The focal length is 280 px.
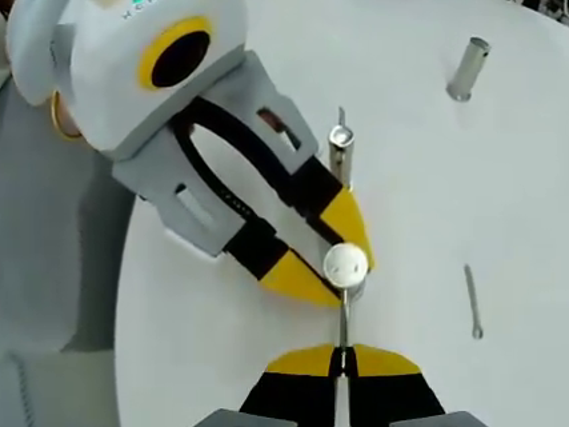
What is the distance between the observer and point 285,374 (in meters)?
0.079

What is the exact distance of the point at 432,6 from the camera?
0.278 meters

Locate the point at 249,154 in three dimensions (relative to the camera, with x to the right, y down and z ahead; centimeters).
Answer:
(-1.8, -3.0, 14.0)

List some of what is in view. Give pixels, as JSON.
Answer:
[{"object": "thin cotter pin", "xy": [344, 316]}]

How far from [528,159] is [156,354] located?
348 mm

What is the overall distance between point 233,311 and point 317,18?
12.92 inches

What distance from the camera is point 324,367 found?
8.5 centimetres

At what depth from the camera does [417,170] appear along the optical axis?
7.58 inches

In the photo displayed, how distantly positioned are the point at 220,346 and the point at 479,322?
6.90 inches

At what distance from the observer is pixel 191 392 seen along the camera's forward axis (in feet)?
0.535

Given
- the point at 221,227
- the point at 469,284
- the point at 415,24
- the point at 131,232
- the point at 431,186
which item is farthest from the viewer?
the point at 415,24

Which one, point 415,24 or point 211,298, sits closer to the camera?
point 211,298

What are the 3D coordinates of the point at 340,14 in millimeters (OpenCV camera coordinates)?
(57, -250, 284)

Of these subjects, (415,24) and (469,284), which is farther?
(415,24)

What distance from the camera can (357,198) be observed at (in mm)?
192

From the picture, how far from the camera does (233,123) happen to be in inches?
4.99

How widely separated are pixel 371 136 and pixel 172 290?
7.52 inches

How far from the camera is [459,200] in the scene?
17.8 centimetres
